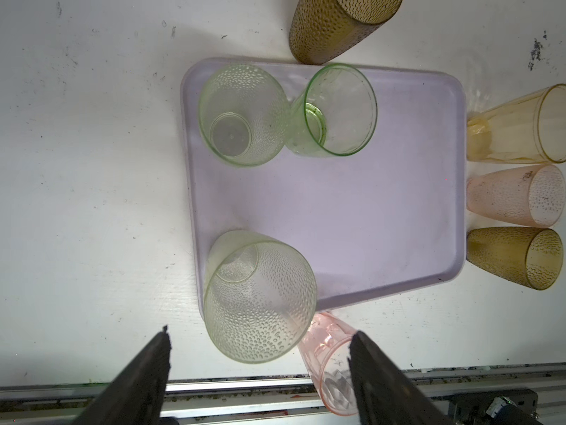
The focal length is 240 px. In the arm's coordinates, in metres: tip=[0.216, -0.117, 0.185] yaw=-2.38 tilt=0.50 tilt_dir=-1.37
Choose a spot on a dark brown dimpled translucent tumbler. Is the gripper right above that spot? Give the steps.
Dark brown dimpled translucent tumbler: pixel (331, 24)
Where the gripper would land: (211, 249)
Offset right in the picture ≈ 0.094 m
Offset up in the picture ≈ 0.188 m
Picture right, in the arm's axes = (cos(yaw), sin(yaw)) = (cos(-2.38), sin(-2.38)) = (-0.724, -0.690)
Picture up, in the arm's axes = (-sin(yaw), cos(yaw)) = (0.690, -0.724)
Move = offset right * picture right + offset up * picture up = 0.094 * (-0.724, -0.690) + 0.188 * (0.690, -0.724) = (0.062, -0.201) m
New position = tip + move = (0.216, -0.117) + (0.062, -0.201) = (0.278, -0.318) m
Length of the move = sqrt(0.062^2 + (-0.201)^2) = 0.210 m
Lined up (within 0.02 m)? 0.210 >= 0.02, so no
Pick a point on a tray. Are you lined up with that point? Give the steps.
Tray: pixel (369, 211)
Where the gripper would land: (211, 249)
Offset right in the picture ≈ 0.204 m
Offset up in the picture ≈ 0.034 m
Picture right, in the arm's axes = (cos(yaw), sin(yaw)) = (cos(-2.38), sin(-2.38)) = (-0.724, -0.690)
Picture up, in the arm's axes = (-sin(yaw), cos(yaw)) = (0.690, -0.724)
Move = offset right * picture right + offset up * picture up = 0.204 * (-0.724, -0.690) + 0.034 * (0.690, -0.724) = (-0.124, -0.165) m
New position = tip + move = (0.216, -0.117) + (-0.124, -0.165) = (0.092, -0.282) m
Length of the move = sqrt((-0.124)^2 + (-0.165)^2) = 0.206 m
Lined up (within 0.02 m)? 0.206 >= 0.02, so no
